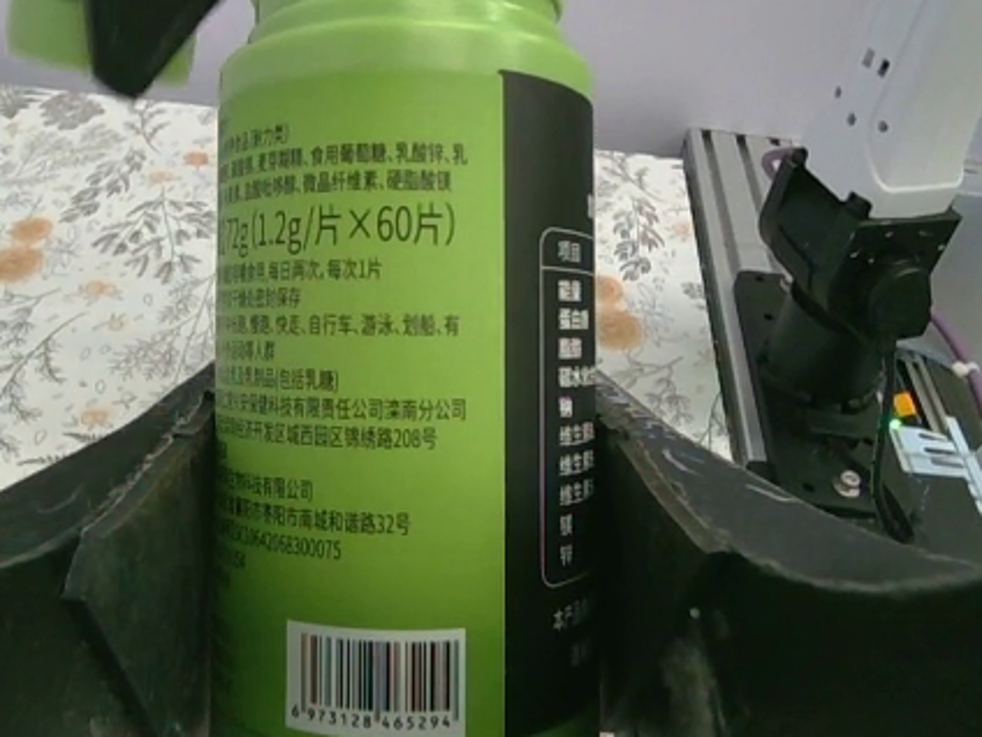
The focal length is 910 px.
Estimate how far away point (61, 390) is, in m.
0.523
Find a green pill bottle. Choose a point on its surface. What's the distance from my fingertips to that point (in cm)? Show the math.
Where the fingertips would meet: at (404, 383), depth ≈ 14.9 cm
Green pill bottle: at (404, 663), depth ≈ 9.4 cm
Forward = object depth - fingertip depth = 9.4 - 14.9 = -5.5 cm
Right of the fingertips ≈ 0.1 cm
Down from the fingertips ≈ 2.3 cm
Distance = √(forward² + right² + down²) = √((-5.5)² + 0.1² + 2.3²) = 6.0 cm
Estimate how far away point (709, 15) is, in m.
0.746
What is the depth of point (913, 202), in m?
0.428
